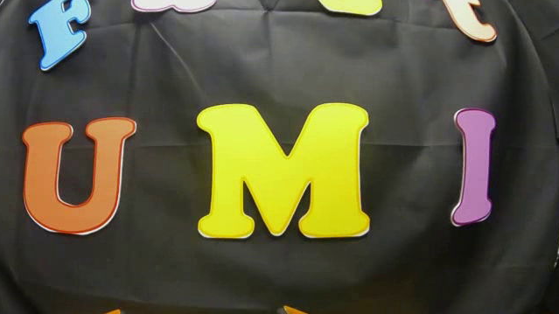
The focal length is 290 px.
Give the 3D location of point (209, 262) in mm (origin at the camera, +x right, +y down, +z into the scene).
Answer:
(-128, 229, 486)

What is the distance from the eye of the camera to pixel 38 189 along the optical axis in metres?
0.44

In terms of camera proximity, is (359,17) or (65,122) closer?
(65,122)

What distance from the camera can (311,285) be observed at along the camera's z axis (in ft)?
1.70

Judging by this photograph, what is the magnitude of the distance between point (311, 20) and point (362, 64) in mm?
167

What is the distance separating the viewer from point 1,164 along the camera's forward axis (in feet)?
1.38

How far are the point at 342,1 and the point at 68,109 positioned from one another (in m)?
0.74

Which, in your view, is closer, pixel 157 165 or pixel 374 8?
pixel 157 165

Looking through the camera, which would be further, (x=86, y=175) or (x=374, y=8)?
(x=374, y=8)

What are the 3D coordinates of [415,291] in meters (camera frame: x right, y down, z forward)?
(0.351, 0.347, 0.552)

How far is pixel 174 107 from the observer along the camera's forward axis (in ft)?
1.73

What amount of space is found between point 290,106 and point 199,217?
305mm

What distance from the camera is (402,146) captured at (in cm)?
58.8

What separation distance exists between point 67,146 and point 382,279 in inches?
30.41

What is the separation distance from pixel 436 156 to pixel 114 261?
74.9cm

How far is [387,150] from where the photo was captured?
1.900 feet

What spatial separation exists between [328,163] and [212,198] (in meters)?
0.24

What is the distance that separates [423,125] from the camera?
0.60 metres

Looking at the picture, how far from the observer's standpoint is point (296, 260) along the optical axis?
0.52m

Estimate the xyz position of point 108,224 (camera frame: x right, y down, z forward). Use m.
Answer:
(-0.333, 0.147, 0.459)

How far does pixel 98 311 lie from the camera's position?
0.42 meters
